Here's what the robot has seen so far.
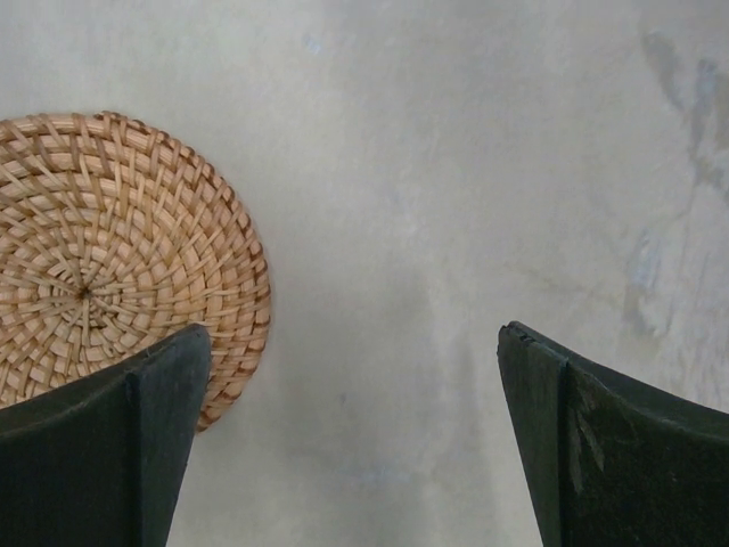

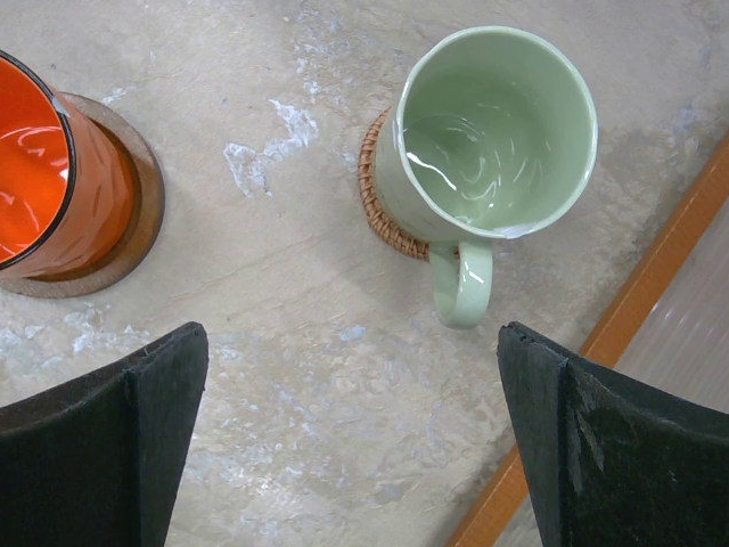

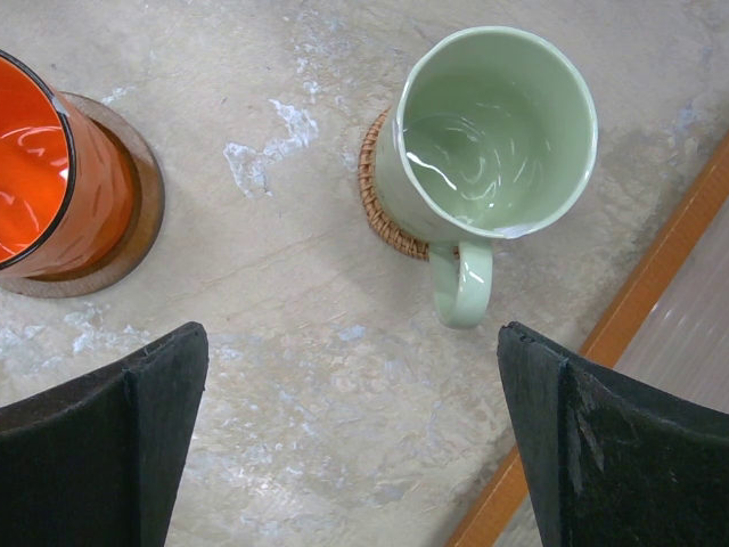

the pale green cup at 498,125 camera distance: 10.5 in
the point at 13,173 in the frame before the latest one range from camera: 9.8 in
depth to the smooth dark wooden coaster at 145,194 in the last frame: 10.3 in
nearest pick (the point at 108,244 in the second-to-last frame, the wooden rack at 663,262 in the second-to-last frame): The point at 108,244 in the second-to-last frame
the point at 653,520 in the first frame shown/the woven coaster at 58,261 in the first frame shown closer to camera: The point at 653,520 in the first frame shown
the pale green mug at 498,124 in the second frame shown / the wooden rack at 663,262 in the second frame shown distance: 5.2 in
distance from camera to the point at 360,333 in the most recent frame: 11.4 in
